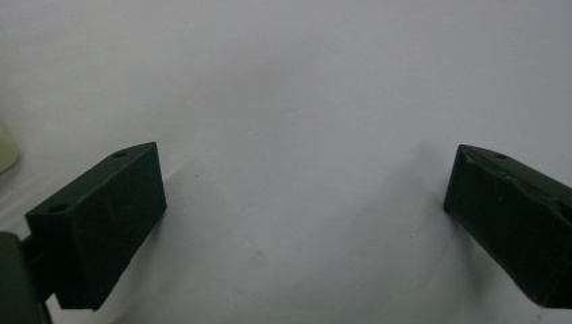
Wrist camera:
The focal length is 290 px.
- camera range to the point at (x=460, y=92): 11.7 centimeters
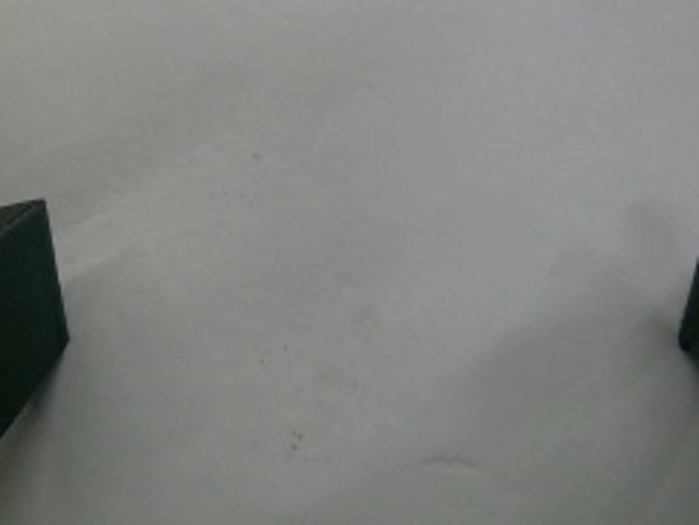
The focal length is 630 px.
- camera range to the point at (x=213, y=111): 11.2 centimeters
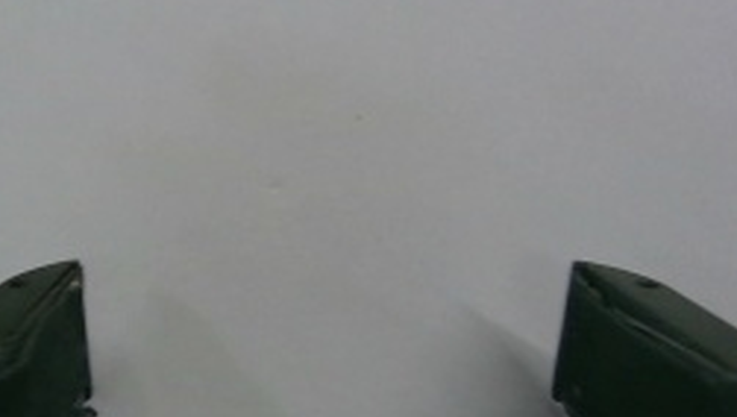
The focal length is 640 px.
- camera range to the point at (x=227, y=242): 11.4 centimeters
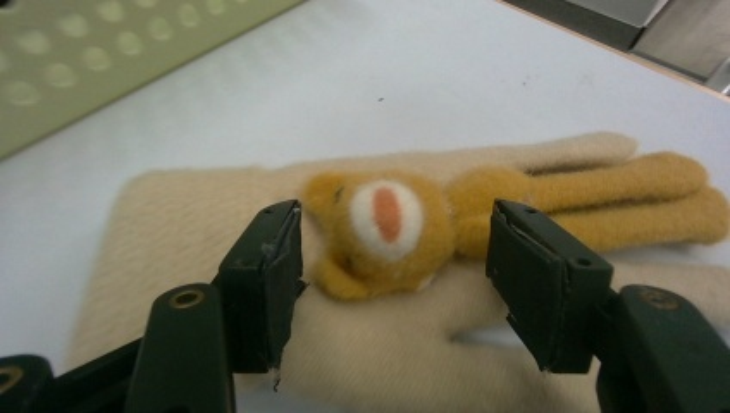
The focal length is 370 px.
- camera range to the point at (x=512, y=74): 17.7 centimeters
